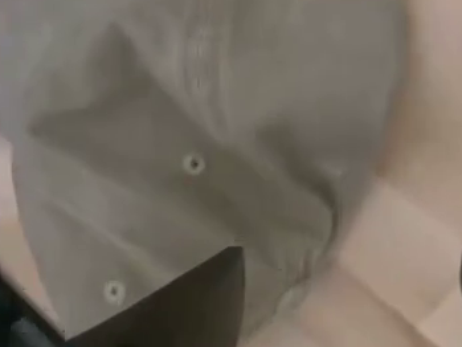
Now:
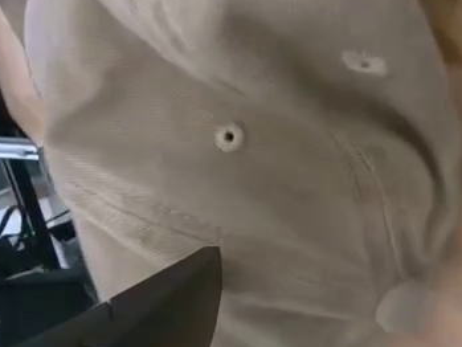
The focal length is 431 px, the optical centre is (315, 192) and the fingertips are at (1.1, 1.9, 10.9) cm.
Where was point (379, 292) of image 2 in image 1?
[286, 287]
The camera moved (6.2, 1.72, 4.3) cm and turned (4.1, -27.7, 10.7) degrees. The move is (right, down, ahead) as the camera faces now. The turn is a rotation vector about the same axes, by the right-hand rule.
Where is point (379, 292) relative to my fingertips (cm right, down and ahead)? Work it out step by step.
Match in image 1: (286, 287)
Lens distortion: small
Corrected for the turn = (286, 287) rotated by (-4.1, 27.7, -10.7) degrees = (531, 315)
Shift in x = 531 − 379 = 152 px
Pixels from centre = 531 − 315 = 216 px
Depth = (focal length × move right − pixels from centre × move ahead) ÷ shift = (431 × 6.2 − 216 × 4.3) ÷ 152 = (2672.2 − 928.8) ÷ 152 = 1743.4 ÷ 152 = 11.5 cm
Right of the camera = (x − centre x) × depth ÷ focal length = (379 − 315) × 11.5 ÷ 431 = 1.7 cm
Down from the camera = (y − centre y) × depth ÷ focal length = (292 − 192) × 11.5 ÷ 431 = 2.7 cm
From the fingertips = (right, down, depth) − fingertips = (1.7, 2.7, 11.5) − (1.1, 1.9, 10.9) = (0.6, 0.8, 0.6) cm
Would closing now pinch that exact spot? yes
